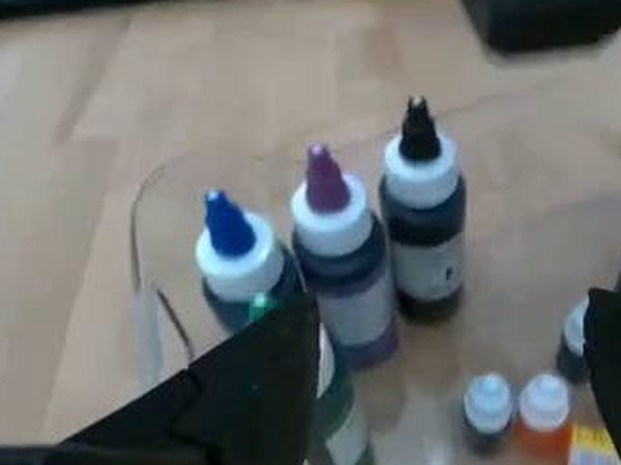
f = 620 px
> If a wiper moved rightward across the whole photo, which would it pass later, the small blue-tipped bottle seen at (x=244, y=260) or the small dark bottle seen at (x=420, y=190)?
the small dark bottle
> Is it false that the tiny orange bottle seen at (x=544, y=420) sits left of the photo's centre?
yes
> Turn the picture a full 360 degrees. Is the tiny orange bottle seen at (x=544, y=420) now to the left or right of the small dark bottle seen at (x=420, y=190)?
right
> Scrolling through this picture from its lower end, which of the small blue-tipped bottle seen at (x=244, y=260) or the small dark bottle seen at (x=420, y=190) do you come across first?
the small blue-tipped bottle
